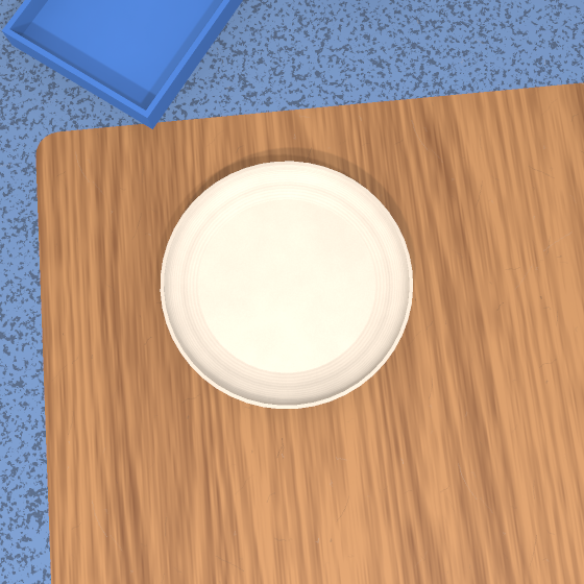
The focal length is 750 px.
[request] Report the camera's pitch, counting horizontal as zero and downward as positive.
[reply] 79 deg
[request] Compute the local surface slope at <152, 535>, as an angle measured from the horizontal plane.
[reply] 0 deg
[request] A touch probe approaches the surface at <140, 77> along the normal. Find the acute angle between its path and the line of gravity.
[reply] 0 deg
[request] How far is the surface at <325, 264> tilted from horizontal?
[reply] 0 deg
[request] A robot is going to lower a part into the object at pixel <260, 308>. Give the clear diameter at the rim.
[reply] 136 mm
